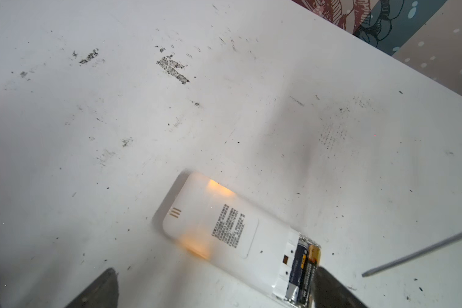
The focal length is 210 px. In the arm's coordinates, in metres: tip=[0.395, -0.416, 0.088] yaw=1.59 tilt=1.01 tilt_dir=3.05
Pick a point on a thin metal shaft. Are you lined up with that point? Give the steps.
Thin metal shaft: pixel (425, 250)
Where the gripper would land if lowered vertically: (195, 282)
Error right in the image ~ 0.223 m
Error up in the image ~ 0.023 m
Image right, in the arm's axes = (cos(yaw), sin(yaw)) = (cos(1.59), sin(1.59)) = (-0.019, 1.000)
Image up, in the arm's axes = (-sin(yaw), cos(yaw)) = (-1.000, -0.019)
Move = error right * image right + error up * image up = 0.223 * (-0.019, 1.000) + 0.023 * (-1.000, -0.019) = (-0.027, 0.223) m
Goal = tip + move = (0.395, -0.416) + (-0.027, 0.223) = (0.368, -0.193) m
Length of the move = sqrt((-0.027)**2 + 0.223**2) = 0.225 m
Lined up (within 0.02 m)? 0.225 >= 0.02, so no
